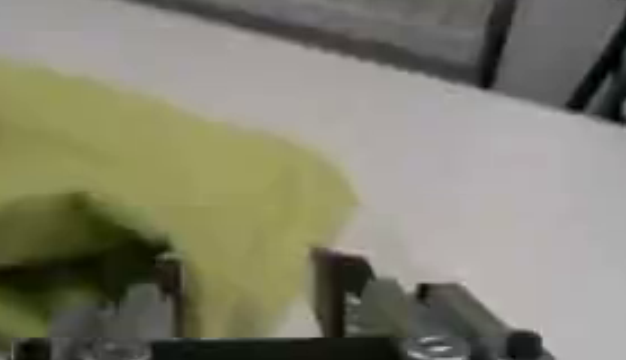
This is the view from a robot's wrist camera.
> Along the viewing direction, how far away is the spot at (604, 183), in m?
0.505 metres.
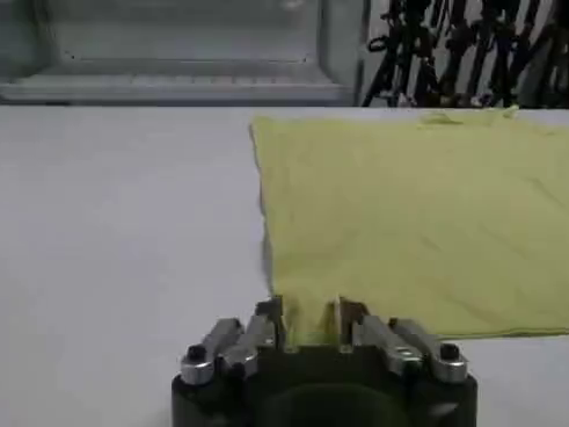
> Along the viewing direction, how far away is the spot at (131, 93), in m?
1.018 metres.
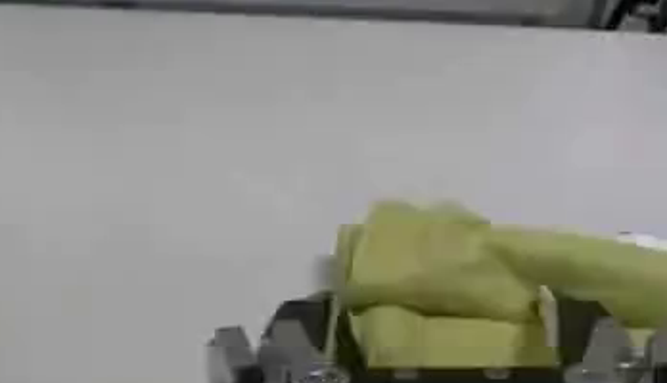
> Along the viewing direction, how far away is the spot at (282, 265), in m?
0.276 metres.
